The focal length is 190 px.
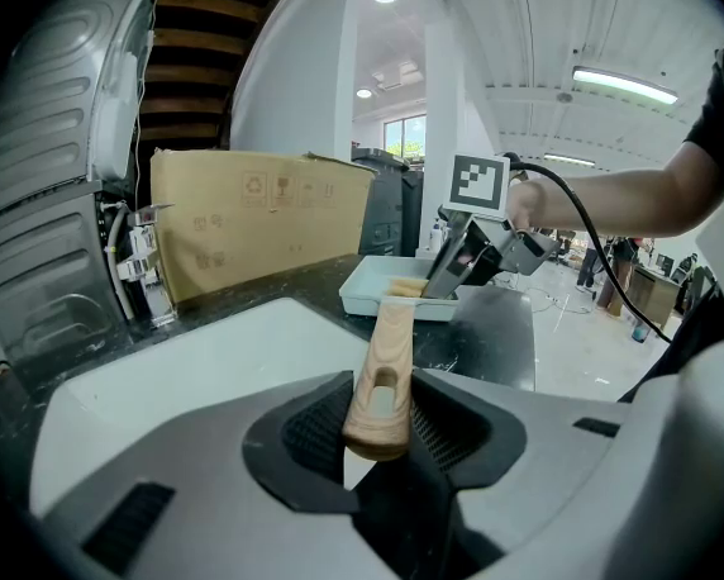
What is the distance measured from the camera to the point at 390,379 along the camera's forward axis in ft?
0.366

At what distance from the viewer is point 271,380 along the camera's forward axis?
183 mm

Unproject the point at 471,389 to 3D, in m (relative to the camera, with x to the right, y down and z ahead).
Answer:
(0.050, 0.047, 0.076)

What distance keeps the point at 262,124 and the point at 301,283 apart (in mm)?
1376

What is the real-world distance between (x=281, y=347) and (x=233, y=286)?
23.9 cm

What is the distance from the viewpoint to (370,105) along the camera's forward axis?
326.9 centimetres

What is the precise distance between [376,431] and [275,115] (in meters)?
1.468

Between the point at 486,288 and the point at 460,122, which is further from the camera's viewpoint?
the point at 460,122

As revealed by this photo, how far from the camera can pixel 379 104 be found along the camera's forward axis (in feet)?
10.546

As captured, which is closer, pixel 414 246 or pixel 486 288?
pixel 486 288

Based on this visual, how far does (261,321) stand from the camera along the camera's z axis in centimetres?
28.4

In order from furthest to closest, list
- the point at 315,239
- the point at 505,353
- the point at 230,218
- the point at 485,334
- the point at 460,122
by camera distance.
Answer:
the point at 460,122, the point at 315,239, the point at 230,218, the point at 485,334, the point at 505,353

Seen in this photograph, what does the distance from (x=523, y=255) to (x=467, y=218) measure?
85 millimetres

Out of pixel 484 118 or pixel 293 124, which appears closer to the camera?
pixel 293 124

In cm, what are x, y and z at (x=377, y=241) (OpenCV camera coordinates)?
(9.7, -30.6, 117.0)

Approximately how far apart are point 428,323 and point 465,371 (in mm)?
87

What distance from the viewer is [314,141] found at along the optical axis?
0.714m

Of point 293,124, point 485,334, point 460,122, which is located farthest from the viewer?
point 460,122

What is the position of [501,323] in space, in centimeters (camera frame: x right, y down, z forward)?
(19.9, 5.1, 23.3)

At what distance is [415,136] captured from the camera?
3.596 m

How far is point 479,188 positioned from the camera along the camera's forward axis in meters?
0.155

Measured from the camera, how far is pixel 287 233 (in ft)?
1.396

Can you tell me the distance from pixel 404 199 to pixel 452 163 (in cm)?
140.8
